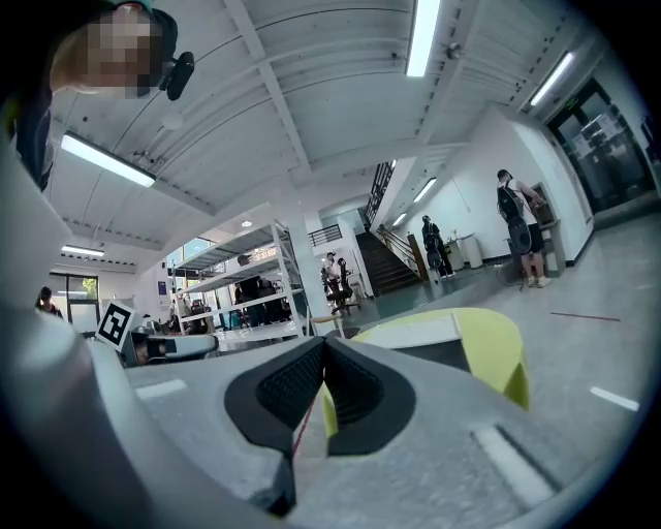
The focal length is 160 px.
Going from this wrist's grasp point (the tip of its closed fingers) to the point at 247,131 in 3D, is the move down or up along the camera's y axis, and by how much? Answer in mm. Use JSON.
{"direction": "up", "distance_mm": 1586}

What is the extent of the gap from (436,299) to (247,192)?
3.479 m

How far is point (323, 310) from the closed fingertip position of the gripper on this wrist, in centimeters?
202.6

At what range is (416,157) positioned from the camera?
7.605ft

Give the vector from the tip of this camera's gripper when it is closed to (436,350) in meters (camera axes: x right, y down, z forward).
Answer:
(0.242, 0.141, 0.166)

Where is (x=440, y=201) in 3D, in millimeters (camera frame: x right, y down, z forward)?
(3057, -1617, 3564)

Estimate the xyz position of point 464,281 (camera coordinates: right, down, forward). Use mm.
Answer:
(2371, 351, 2205)

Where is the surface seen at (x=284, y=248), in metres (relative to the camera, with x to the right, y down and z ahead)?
(-0.576, -0.172, 2.024)

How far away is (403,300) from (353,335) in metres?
1.579

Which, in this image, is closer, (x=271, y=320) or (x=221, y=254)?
(x=221, y=254)

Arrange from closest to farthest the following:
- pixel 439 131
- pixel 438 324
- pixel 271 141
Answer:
pixel 438 324, pixel 271 141, pixel 439 131

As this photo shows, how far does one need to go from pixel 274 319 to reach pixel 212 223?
2130 mm

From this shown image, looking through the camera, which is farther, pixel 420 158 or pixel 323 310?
pixel 420 158

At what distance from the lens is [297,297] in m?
2.398

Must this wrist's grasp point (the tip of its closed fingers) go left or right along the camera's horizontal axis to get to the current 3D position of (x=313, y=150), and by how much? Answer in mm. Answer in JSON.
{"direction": "left", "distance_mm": 210}

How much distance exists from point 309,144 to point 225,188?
59.65 inches

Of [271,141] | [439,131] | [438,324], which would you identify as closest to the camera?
[438,324]

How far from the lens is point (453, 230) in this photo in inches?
133.95

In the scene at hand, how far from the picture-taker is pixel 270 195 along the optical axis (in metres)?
2.369

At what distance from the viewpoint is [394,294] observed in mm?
3282

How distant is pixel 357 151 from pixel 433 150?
175.1cm

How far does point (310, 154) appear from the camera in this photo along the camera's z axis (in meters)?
2.102

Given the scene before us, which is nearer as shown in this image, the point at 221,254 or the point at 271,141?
the point at 271,141

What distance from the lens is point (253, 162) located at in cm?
190.9

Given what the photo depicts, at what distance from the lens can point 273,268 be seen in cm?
220.8

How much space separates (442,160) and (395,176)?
4.114ft

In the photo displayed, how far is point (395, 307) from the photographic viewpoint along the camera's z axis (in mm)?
2360
